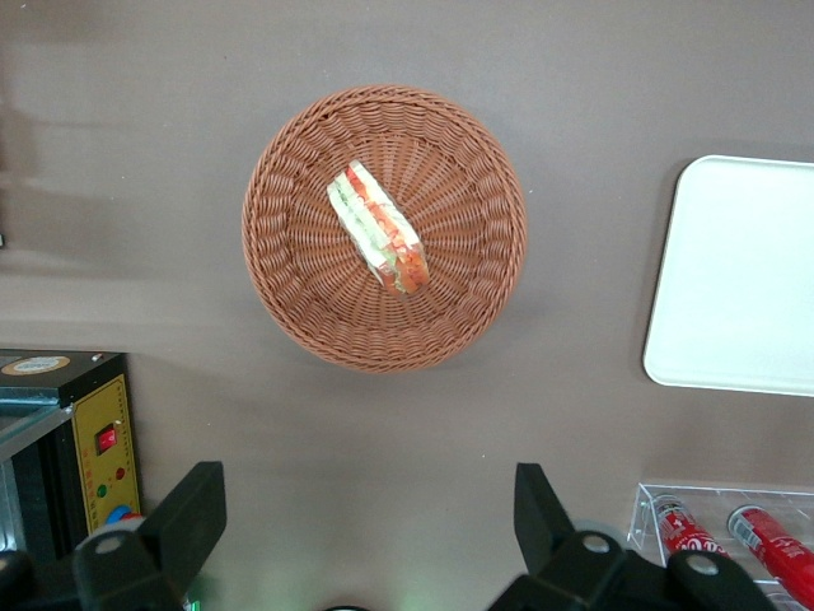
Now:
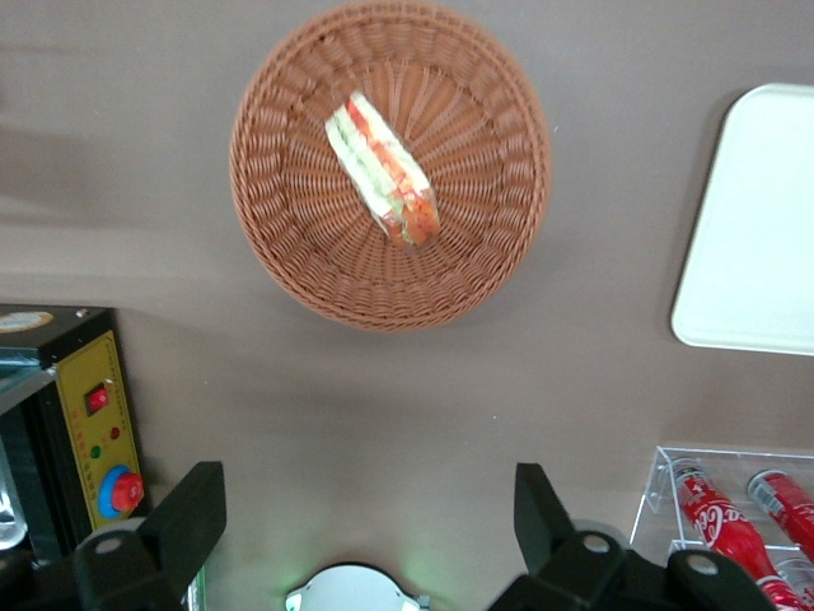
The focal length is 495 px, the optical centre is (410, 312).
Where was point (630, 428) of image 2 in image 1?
[612, 465]
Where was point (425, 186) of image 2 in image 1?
[415, 241]
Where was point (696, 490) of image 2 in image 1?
[677, 525]
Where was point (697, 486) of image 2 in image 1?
[678, 521]
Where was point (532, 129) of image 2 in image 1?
[509, 191]
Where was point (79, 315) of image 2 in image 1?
[94, 359]
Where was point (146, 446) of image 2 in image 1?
[148, 487]
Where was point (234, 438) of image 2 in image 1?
[234, 479]
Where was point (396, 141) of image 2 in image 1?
[389, 203]
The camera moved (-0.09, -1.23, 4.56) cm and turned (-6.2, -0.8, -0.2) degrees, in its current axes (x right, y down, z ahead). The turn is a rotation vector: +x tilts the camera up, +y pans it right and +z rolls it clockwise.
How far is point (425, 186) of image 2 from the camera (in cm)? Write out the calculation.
Match in image 1: (415, 241)
Lens distortion: small
With the camera's turn undone = (415, 241) rotated by (6.2, 0.8, 0.2) degrees = (422, 185)
Disparity in x = 422 - 425 = -3 px, too small to triangulate
Estimated depth ≈ 38.3 cm
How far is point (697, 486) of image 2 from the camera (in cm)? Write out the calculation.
Match in image 1: (678, 521)
Lens distortion: small
With the camera's turn undone = (678, 521) rotated by (6.2, 0.8, 0.2) degrees = (676, 463)
Disparity in y = 463 - 486 = -23 px
Pixels from centre = 463 - 312 = 151 px
Depth = (focal length × move down - pixels from centre × move ahead) / disparity = (495 × (-1.23) - 151 × 4.56) / (-23) = (-608.85 - 688.56) / (-23) = -1297.41 / (-23) = 56.4 cm
